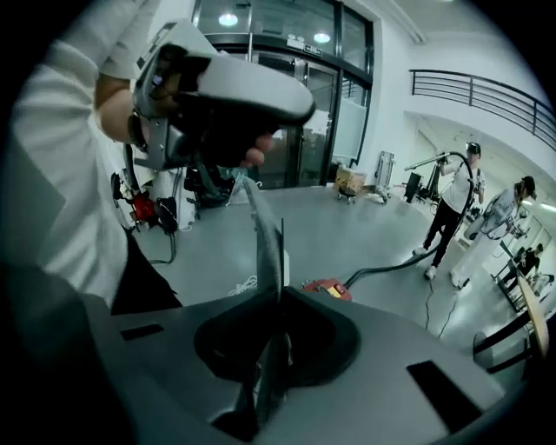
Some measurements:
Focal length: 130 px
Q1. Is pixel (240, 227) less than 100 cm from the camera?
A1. Nope

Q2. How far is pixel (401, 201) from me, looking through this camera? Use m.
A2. Roughly 2.790 m

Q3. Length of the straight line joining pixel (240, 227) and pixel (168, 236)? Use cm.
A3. Roughly 96.4 cm

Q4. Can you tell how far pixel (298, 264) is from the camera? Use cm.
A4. Roughly 121.1 cm

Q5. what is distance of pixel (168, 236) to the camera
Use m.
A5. Roughly 1.387 m

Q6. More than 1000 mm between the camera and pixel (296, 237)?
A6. Yep

